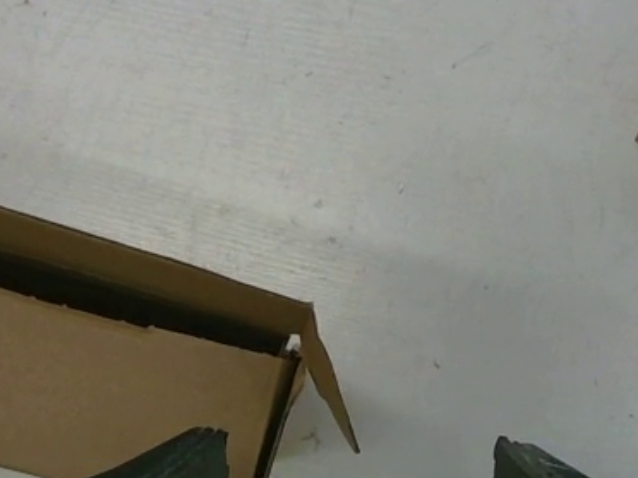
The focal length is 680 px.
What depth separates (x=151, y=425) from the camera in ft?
0.64

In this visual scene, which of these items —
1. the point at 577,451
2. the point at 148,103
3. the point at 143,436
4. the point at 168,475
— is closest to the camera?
the point at 168,475

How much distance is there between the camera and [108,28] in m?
0.32

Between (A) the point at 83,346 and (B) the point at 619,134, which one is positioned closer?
(A) the point at 83,346

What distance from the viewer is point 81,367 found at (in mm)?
196

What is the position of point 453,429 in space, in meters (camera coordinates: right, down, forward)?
(0.057, 0.080, 0.285)

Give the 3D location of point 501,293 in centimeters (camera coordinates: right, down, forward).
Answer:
(8.1, 2.4, 29.5)

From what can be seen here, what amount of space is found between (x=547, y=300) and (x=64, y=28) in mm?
259

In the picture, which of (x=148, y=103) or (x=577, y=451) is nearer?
(x=577, y=451)

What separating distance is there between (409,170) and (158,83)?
0.12m

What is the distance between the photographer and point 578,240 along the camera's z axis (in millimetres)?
299

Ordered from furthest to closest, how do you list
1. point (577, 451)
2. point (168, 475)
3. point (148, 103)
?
1. point (148, 103)
2. point (577, 451)
3. point (168, 475)

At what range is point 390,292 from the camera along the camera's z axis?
0.30 metres

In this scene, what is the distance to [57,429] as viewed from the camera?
195 mm

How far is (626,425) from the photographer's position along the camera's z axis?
0.931ft

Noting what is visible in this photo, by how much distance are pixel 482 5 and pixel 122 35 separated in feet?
0.57

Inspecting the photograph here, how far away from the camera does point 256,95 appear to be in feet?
1.03

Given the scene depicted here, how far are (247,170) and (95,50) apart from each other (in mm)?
95

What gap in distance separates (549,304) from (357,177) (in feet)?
0.34

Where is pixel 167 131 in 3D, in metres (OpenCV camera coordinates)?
(-0.070, -0.050, 0.313)

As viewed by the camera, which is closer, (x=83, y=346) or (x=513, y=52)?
(x=83, y=346)

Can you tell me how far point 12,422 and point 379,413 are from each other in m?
0.15

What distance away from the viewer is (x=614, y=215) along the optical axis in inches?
11.85
